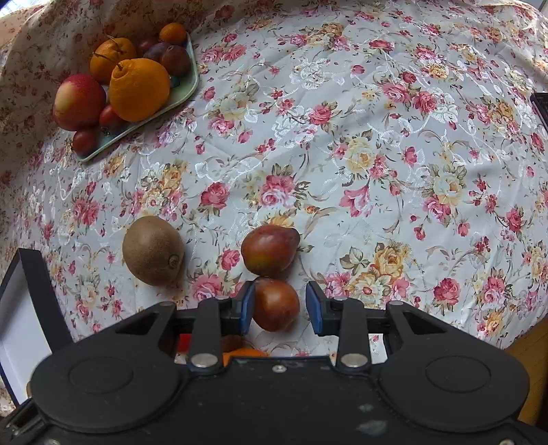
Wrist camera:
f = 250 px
the point at (336,116) depth (from camera):
0.203 m
the point at (480,307) depth value:
0.162 m
the point at (252,105) distance to camera:
0.220 m
the point at (370,223) range from camera:
0.187 m
lens-to-point at (130,310) distance:
0.200 m
the point at (299,135) depth (from camera):
0.204 m
distance from camera to the point at (222,162):
0.212 m
